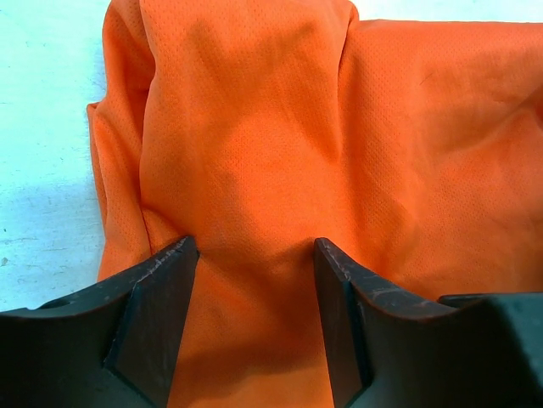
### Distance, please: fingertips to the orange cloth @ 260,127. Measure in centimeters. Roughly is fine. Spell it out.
Five centimetres

